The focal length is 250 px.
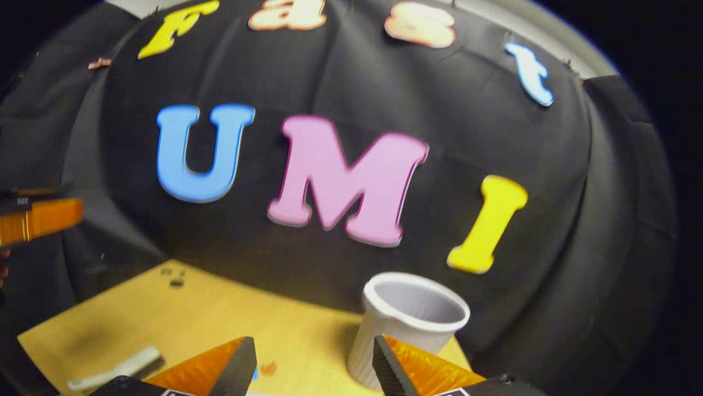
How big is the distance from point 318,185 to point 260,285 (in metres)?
0.403

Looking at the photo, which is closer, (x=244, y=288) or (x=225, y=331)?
(x=225, y=331)

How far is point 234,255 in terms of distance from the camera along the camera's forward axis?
2.017 ft

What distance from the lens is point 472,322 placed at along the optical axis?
0.654m

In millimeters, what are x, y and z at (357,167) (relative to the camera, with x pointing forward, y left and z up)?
(542, -14, 77)

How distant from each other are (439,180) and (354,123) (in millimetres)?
240

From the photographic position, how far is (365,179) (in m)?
0.548

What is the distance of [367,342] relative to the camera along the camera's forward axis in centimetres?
39.8

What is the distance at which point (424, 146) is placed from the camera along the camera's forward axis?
52.3 centimetres

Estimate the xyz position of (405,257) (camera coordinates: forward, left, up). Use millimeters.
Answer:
(606, -143, -170)

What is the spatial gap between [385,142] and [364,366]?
0.548m

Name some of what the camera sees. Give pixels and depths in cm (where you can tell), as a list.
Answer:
- small broom (121,369)
- ribbed garbage bin (408,323): 33.5 cm
- desktop (185,319): 45.0 cm

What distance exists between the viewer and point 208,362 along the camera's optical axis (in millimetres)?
74

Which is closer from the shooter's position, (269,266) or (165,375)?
(165,375)

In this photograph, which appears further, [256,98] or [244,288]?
[244,288]

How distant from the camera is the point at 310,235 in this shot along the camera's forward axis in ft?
1.970

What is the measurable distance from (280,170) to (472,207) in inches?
18.88

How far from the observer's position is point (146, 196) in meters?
0.494
